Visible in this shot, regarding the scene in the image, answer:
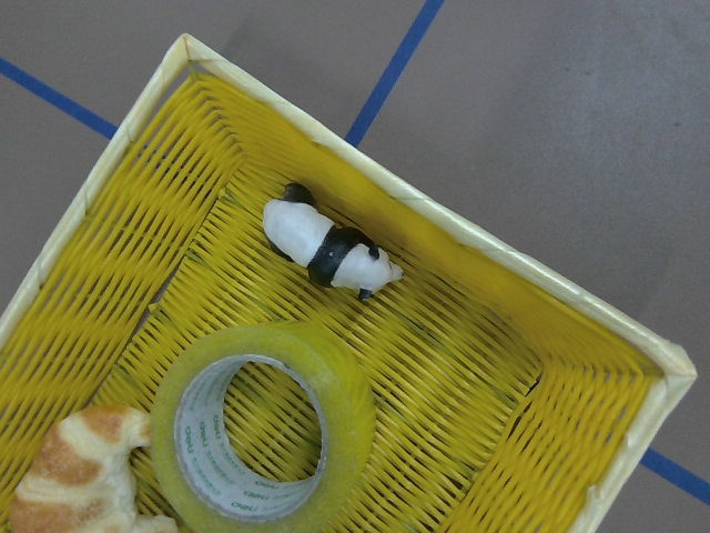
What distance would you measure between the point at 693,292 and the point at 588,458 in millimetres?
119

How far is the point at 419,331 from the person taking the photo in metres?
0.295

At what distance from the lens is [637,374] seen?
0.219 meters

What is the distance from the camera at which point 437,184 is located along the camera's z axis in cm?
30.7

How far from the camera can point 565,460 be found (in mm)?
234

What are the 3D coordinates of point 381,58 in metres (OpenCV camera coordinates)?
(0.016, -0.128, 0.319)

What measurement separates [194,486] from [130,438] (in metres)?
0.053

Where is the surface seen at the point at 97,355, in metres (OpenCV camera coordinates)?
(-0.159, 0.056, 0.315)

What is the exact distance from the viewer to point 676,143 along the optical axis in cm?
28.4

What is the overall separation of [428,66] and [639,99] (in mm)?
122

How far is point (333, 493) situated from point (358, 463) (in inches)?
0.74

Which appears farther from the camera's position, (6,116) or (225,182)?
(6,116)

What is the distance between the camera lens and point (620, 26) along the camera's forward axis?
0.963ft

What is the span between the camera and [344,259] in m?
0.264

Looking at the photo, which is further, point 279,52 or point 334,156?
point 279,52

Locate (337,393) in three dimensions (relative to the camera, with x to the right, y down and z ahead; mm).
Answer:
(-9, 64, 253)

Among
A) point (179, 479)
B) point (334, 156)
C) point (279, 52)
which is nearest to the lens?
point (334, 156)

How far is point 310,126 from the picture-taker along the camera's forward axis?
0.251m

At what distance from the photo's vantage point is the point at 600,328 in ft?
0.719

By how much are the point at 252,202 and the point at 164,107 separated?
0.242 ft

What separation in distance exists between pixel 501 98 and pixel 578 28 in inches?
2.31

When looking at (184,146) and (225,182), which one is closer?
(184,146)

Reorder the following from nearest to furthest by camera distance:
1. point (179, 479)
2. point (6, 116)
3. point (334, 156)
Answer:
1. point (334, 156)
2. point (179, 479)
3. point (6, 116)
